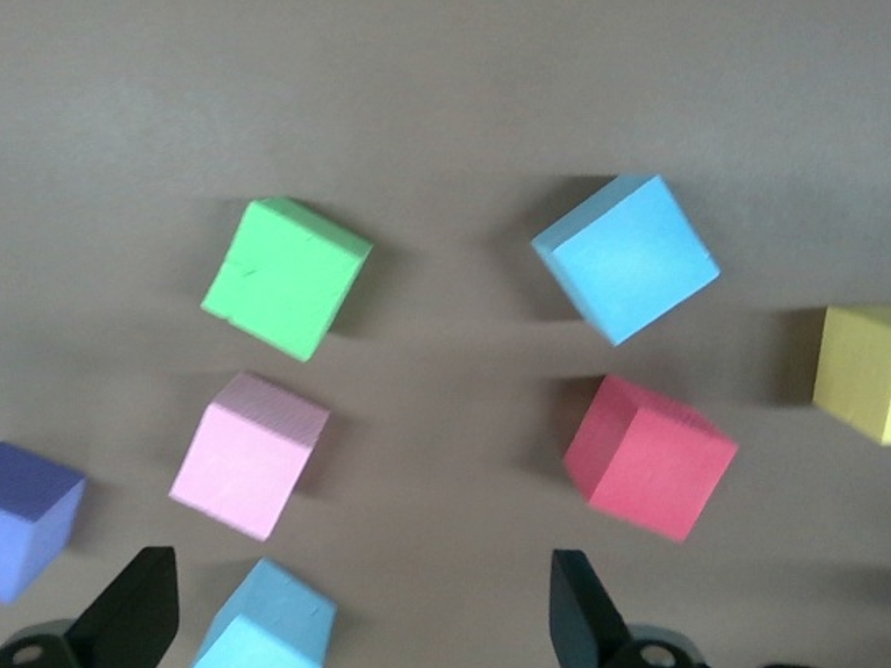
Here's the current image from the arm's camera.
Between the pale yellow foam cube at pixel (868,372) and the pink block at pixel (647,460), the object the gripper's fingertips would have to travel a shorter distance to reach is the pink block.
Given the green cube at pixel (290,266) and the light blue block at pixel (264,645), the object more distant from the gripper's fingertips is the light blue block.
